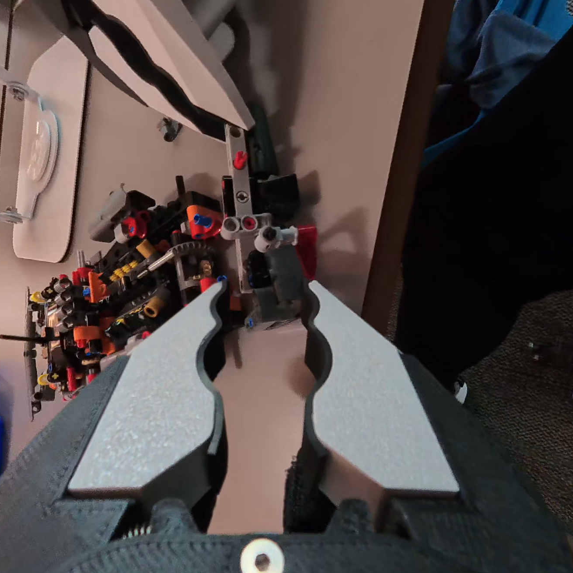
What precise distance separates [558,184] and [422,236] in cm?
12.2

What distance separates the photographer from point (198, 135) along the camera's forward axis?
230 mm

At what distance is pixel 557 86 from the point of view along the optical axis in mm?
264

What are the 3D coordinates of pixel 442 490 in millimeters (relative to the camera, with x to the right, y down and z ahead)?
(27, 37, 61)

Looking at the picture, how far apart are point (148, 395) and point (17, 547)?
0.034 meters

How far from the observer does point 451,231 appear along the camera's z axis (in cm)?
34.7

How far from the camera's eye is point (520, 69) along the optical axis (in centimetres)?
59.0

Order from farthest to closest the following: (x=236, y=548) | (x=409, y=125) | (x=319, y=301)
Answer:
(x=409, y=125) → (x=319, y=301) → (x=236, y=548)

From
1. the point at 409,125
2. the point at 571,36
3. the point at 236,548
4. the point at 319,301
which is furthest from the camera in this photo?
the point at 571,36

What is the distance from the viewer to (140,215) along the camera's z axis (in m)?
0.205

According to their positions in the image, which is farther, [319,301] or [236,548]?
[319,301]

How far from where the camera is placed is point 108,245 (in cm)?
28.5

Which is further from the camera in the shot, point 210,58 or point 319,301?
point 210,58

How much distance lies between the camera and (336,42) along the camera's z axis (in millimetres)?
174

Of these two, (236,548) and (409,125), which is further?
(409,125)

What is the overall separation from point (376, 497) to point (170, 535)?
0.036 metres

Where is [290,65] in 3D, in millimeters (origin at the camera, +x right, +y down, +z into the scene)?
(0, -109, 189)

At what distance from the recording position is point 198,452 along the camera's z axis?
0.065m

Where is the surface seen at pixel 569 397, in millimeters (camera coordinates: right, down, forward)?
(536, 218, 689)

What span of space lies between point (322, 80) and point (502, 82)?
1.828 feet

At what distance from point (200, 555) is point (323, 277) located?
12.8 cm

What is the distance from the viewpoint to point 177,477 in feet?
0.203

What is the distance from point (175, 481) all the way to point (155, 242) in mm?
171
